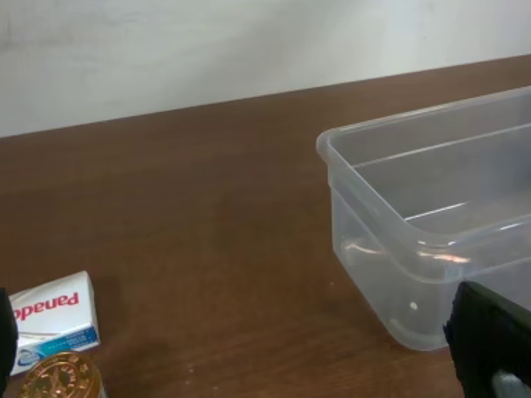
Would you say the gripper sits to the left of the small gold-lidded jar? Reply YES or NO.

NO.

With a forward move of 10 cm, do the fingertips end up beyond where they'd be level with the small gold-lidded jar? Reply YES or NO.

YES.

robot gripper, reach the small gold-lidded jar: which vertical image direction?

down

